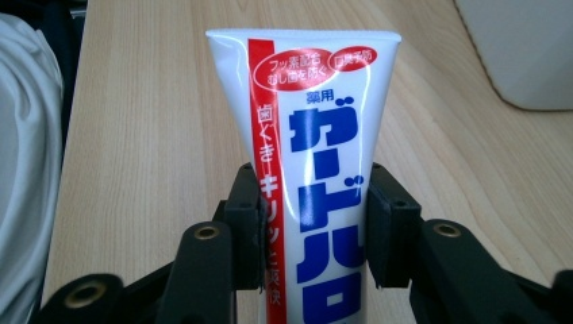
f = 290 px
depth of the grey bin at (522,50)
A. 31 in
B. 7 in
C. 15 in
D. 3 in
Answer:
B
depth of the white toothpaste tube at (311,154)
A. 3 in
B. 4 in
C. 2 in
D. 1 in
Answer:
A
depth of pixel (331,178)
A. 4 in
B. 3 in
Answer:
B
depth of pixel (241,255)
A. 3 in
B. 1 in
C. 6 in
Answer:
A
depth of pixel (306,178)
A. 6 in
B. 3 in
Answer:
B
